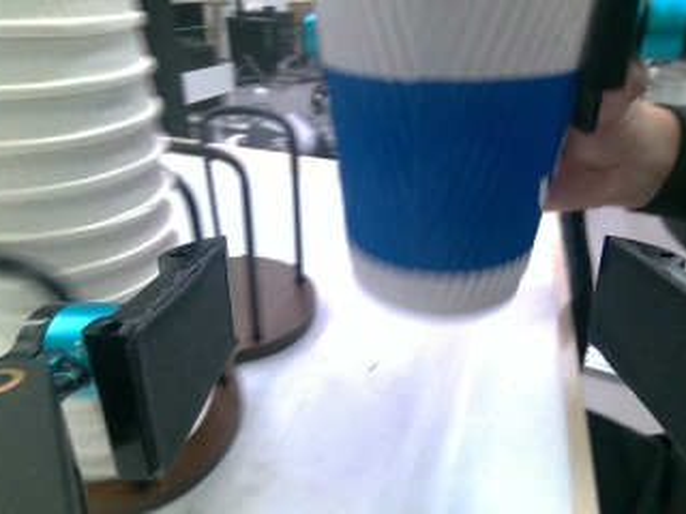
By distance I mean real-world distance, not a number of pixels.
Please compute the straight-line distance between the spot at pixel (x=371, y=305) and the spot at pixel (x=607, y=172).
About 7.0 inches
Depth-wise, which is further back, the spot at pixel (x=63, y=455) or the spot at pixel (x=468, y=489)?
The spot at pixel (x=468, y=489)
Roughly how much farther back than the spot at pixel (x=416, y=435) is the spot at pixel (x=371, y=305)?
About 3.9 inches
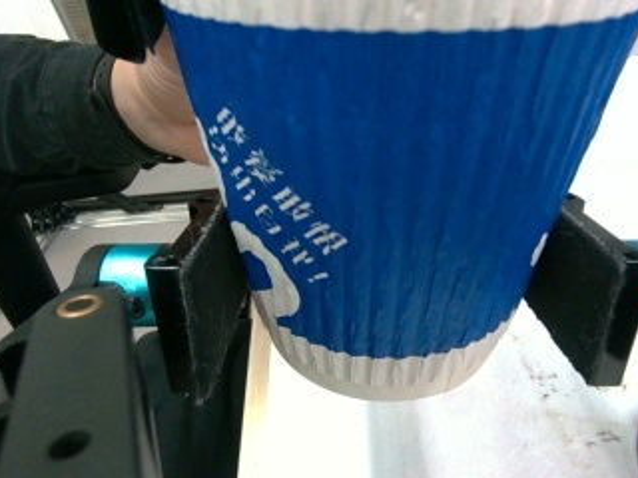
Please compute the straight-line distance between the spot at pixel (x=323, y=361) and the spot at pixel (x=483, y=158).
About 2.1 inches
Depth-wise, which is further back, the spot at pixel (x=483, y=158) or the spot at pixel (x=323, y=361)?
The spot at pixel (x=323, y=361)
Roughly how much farther back than the spot at pixel (x=327, y=261) is the spot at pixel (x=497, y=389)?
About 5.6 inches
